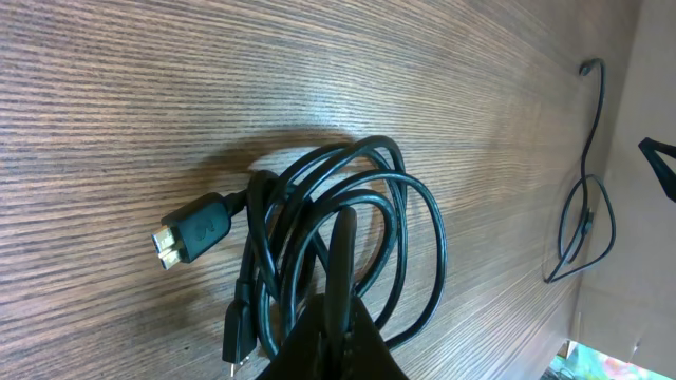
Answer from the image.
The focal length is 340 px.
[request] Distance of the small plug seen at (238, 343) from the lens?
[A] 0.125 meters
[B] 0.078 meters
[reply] A
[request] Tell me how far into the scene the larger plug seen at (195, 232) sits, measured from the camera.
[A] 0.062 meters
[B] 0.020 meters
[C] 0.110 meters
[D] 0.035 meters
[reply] C
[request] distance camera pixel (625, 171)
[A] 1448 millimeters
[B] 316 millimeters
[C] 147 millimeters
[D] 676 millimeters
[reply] D
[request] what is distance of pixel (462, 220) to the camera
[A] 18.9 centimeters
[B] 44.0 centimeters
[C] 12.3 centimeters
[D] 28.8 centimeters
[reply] D
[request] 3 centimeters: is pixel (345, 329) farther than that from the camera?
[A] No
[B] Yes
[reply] B
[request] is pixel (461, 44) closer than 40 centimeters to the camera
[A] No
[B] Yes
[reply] B
